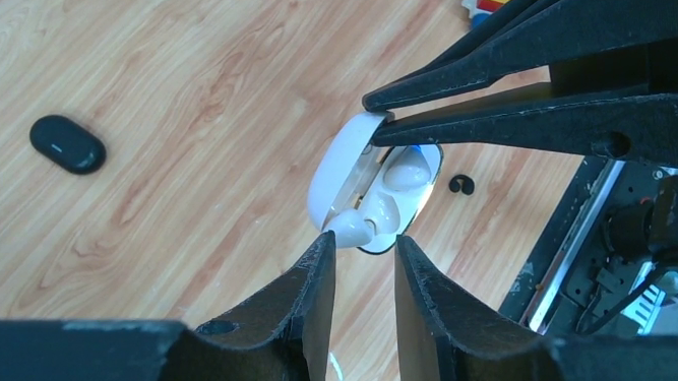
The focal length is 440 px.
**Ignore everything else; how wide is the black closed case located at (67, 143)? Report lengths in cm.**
About 3.8cm

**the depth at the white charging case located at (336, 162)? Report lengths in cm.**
About 16.0cm

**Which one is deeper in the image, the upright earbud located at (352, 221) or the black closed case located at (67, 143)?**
The black closed case

